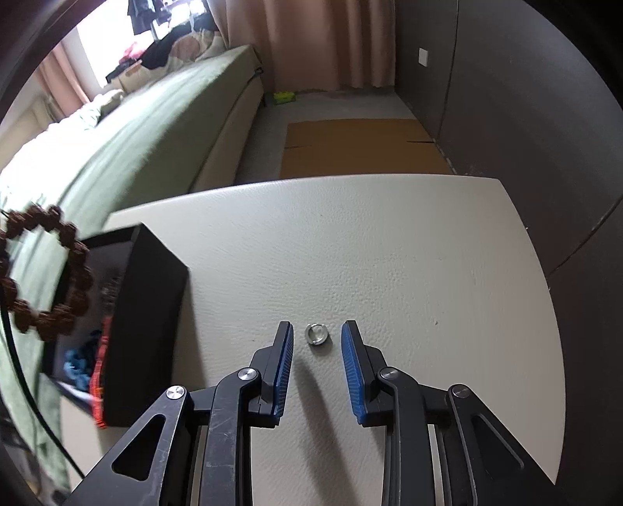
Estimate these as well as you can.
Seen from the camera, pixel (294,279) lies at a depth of 14.9cm.
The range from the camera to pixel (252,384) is 7.0cm.
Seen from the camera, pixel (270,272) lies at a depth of 15.3cm.
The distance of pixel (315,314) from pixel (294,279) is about 2.6cm.
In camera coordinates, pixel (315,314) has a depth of 13.6cm.
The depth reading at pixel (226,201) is 19.0cm.
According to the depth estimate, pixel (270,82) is 109.4cm from the camera.
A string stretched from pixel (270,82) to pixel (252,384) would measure 155.1cm.
